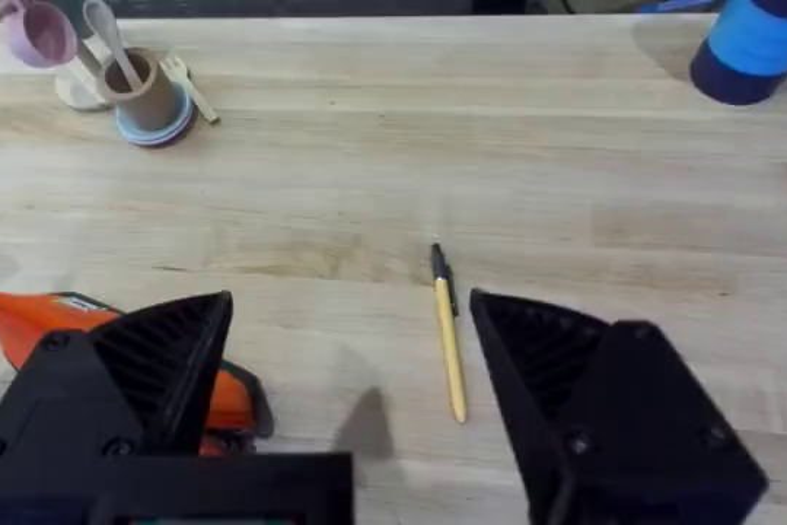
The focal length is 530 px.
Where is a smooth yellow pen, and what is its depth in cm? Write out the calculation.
Pixel: (451, 350)
Opposite edges: (438, 243), (461, 423)
Apparent span = √((461 − 438)² + (423 − 243)²) = 181 px
Actual span ≈ 14.6 cm
Depth = focal length × actual span / apparent span = 530 × 14.6 / 181 = 42.8 cm
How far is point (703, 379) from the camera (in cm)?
38.9
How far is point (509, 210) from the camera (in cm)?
46.6
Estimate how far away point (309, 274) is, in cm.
46.3
